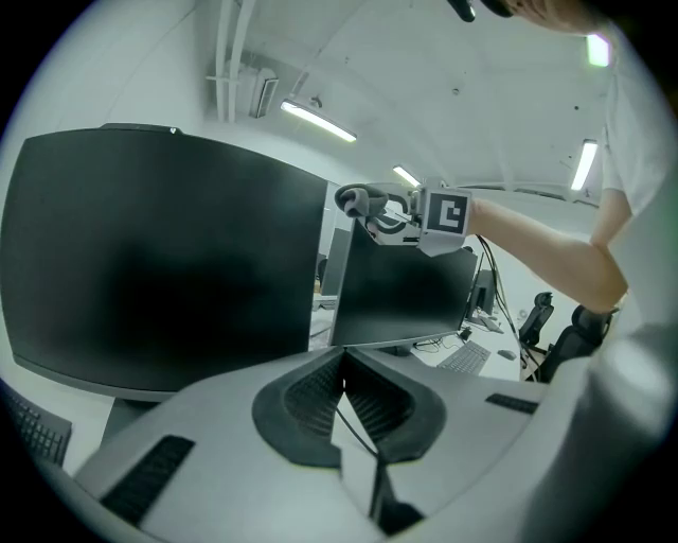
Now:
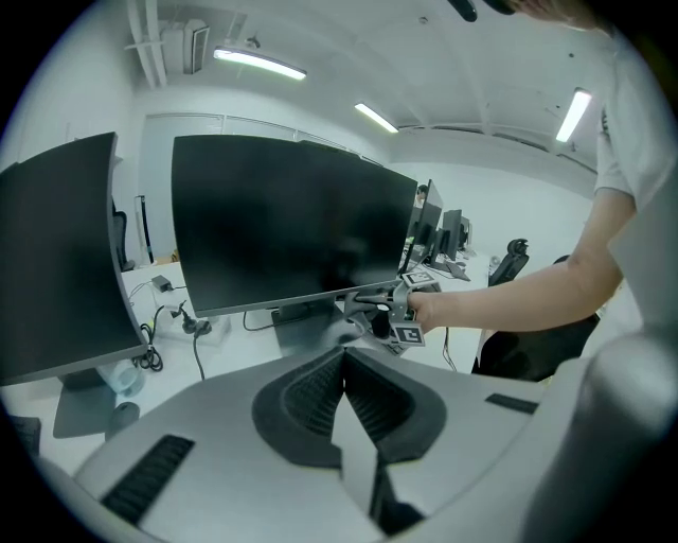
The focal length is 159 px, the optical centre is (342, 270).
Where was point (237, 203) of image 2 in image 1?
[393, 268]
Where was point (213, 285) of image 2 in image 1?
[358, 326]
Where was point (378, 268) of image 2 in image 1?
[450, 321]
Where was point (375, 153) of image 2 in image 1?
hidden
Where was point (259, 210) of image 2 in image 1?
[403, 275]
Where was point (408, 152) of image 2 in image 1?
hidden
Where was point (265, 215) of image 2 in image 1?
[405, 279]
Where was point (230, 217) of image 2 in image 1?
[386, 278]
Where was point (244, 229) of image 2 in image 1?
[392, 287]
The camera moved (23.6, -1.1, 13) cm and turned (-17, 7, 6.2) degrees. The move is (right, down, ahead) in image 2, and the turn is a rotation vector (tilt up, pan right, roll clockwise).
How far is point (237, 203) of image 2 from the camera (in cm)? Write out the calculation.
In image 1: (393, 268)
Lens distortion: too large to triangulate
Depth: about 22.0 cm
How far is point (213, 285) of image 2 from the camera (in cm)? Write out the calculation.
In image 1: (358, 326)
Lens distortion: too large to triangulate
Depth: about 24.6 cm
